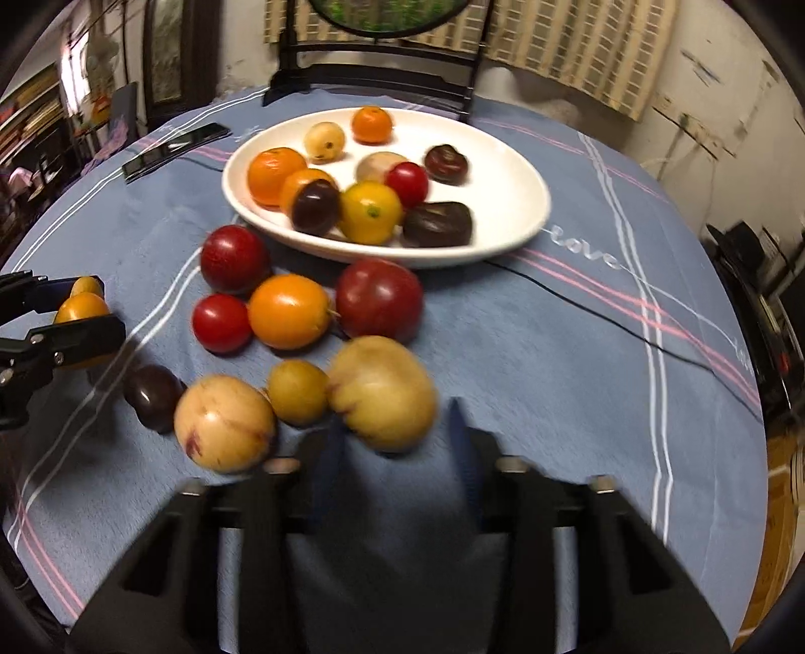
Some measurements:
1. From this photo, how wide is the pale yellow fruit near (381,389) in centimetres? Just the number.
4.3
2. How far does the red tomato near (406,178) lie from the point of view of this shot in centimetres? Just the number.
17.4
3. Taking depth into account, what's the distance between the pale yellow fruit near (381,389) and the red tomato near (406,178) in centimetres? Just the number.
13.5
